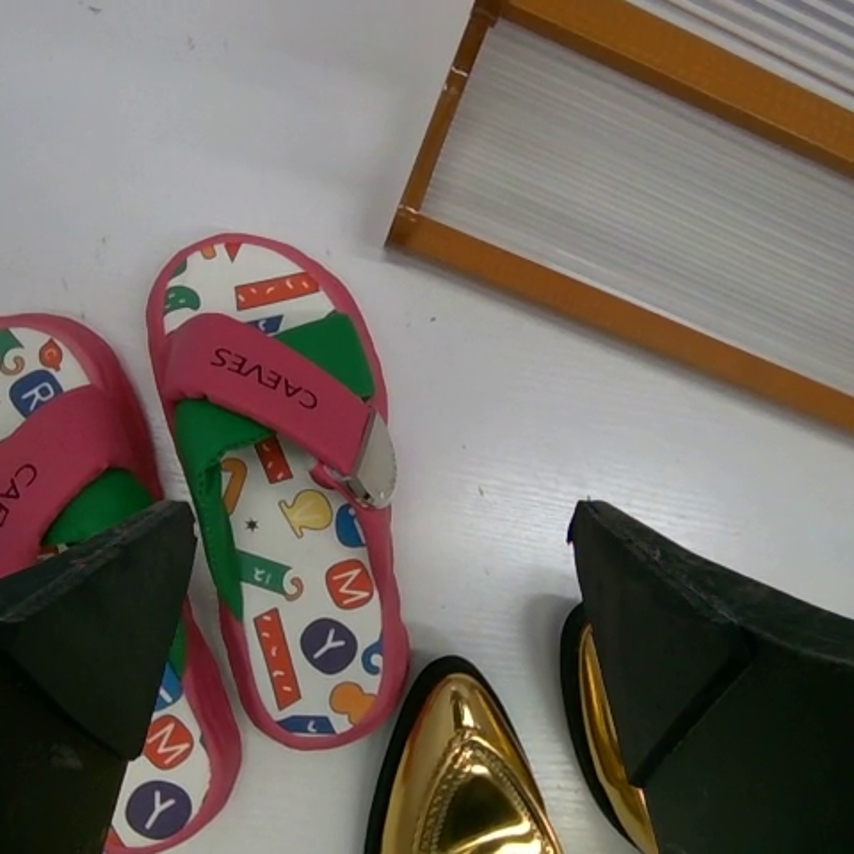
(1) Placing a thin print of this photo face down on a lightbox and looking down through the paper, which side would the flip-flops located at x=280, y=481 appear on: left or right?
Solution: Right.
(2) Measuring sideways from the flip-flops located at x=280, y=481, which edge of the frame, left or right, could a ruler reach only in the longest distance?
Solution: Right.
